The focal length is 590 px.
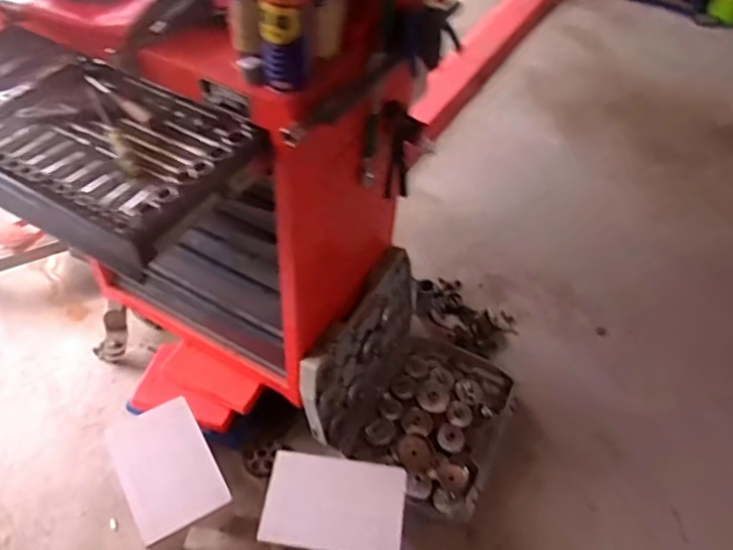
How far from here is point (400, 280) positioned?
5.446 feet

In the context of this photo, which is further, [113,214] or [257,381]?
[257,381]

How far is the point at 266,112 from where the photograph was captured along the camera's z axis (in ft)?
2.899

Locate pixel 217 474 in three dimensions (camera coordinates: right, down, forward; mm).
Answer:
(-343, 459, 1361)

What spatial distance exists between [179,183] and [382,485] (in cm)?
84.3

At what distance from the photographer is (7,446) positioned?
61.35 inches

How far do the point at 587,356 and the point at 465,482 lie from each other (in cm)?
75.9

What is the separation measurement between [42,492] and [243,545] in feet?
1.756

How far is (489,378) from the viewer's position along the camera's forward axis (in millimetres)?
1785

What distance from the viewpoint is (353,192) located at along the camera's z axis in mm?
1186

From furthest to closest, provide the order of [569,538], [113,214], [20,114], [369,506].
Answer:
[569,538] → [369,506] → [20,114] → [113,214]

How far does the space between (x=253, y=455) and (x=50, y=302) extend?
88.1cm

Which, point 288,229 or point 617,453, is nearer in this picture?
point 288,229

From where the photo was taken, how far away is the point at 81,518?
1.458m

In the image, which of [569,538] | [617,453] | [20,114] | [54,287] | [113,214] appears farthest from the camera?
[54,287]

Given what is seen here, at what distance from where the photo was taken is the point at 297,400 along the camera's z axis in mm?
1461

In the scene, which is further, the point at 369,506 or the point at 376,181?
the point at 369,506

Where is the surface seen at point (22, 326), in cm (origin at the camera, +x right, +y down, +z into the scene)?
(-106.3, 15.8, 182.2)

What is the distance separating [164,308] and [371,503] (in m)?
0.753

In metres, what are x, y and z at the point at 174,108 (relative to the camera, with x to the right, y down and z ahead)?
(-0.325, -0.283, 0.994)

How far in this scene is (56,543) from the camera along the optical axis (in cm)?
142.0

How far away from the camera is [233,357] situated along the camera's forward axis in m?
1.549

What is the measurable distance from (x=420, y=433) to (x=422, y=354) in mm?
283
